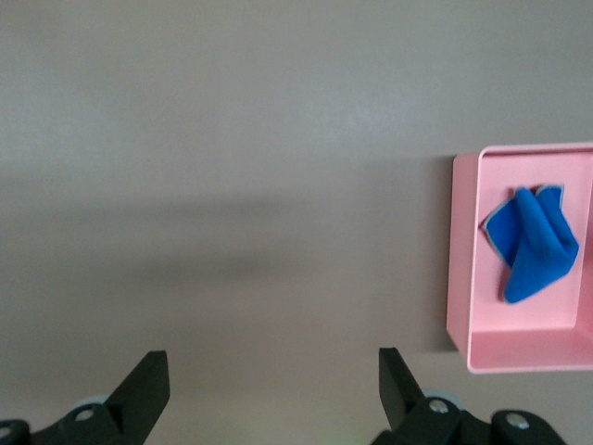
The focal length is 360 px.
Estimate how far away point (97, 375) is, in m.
0.633
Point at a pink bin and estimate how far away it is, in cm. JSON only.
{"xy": [462, 279], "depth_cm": 53.1}
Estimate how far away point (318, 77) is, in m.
0.536
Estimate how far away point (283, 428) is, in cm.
65.2
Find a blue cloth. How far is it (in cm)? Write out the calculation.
Pixel: (533, 244)
Opposite edges: (517, 188), (546, 286)
Size in the image = √((546 − 517)² + (286 − 188)²) = 102 px
True size ≈ 15.7 cm
Depth = focal length × true size / size in the image = 360 × 15.7 / 102 = 55.4 cm
